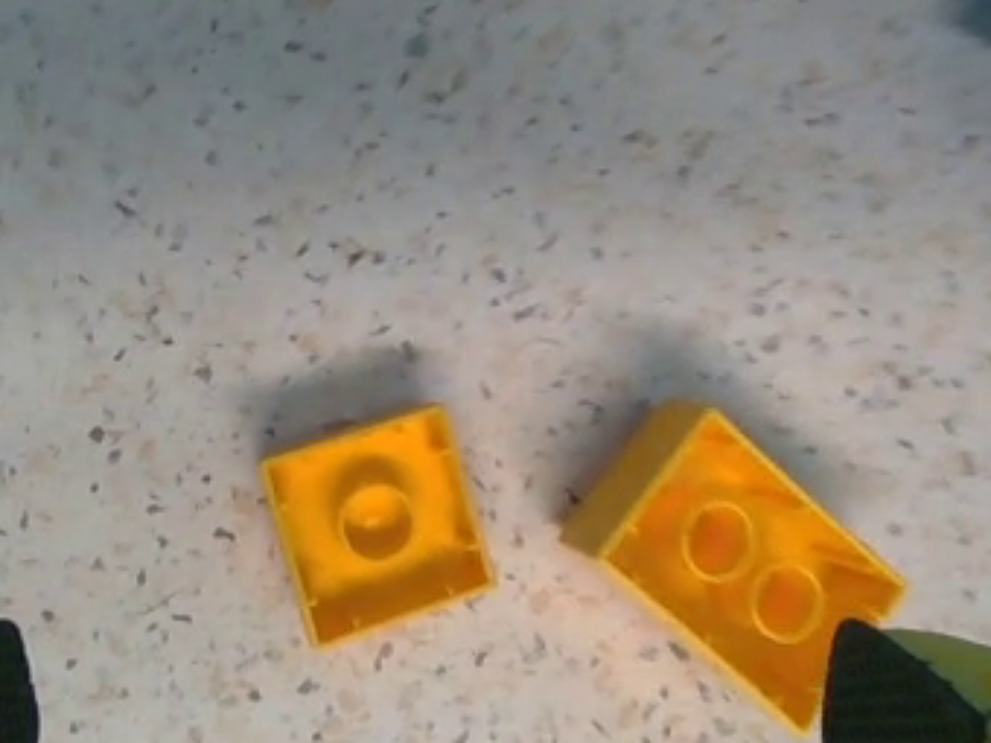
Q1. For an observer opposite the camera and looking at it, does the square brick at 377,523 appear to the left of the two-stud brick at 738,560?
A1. no

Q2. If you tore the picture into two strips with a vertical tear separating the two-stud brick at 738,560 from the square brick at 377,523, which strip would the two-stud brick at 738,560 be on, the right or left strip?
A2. right

